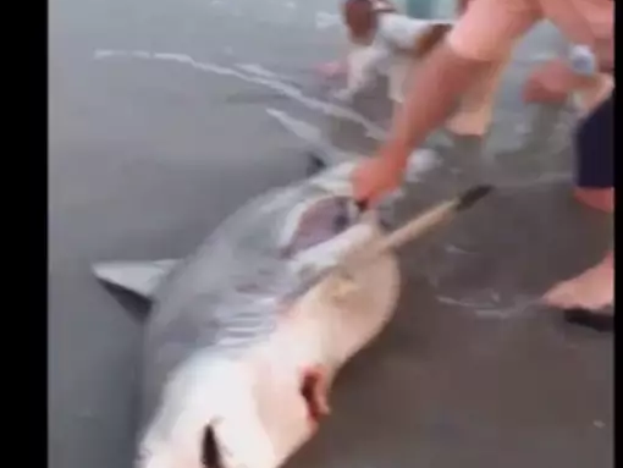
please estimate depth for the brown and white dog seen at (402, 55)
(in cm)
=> It's roughly 465.3 cm from the lens.
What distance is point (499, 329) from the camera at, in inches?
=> It's about 182.4 in away.
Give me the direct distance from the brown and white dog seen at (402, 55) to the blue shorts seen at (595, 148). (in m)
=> approx 0.586 m
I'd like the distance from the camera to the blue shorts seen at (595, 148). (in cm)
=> That's 463.0 cm.
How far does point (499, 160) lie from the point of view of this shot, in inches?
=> Roughly 183.4 in.
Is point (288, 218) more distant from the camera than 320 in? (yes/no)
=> No
